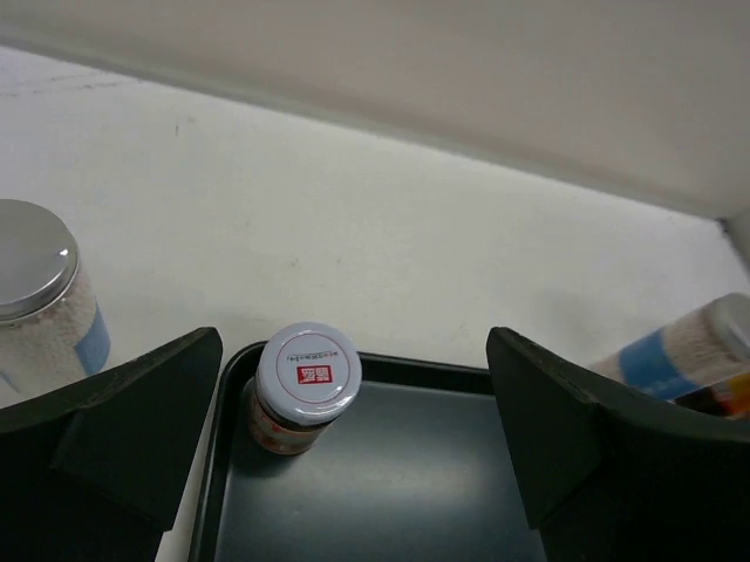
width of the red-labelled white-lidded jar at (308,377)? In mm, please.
57 mm
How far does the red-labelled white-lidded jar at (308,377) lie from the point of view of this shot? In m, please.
0.267 m
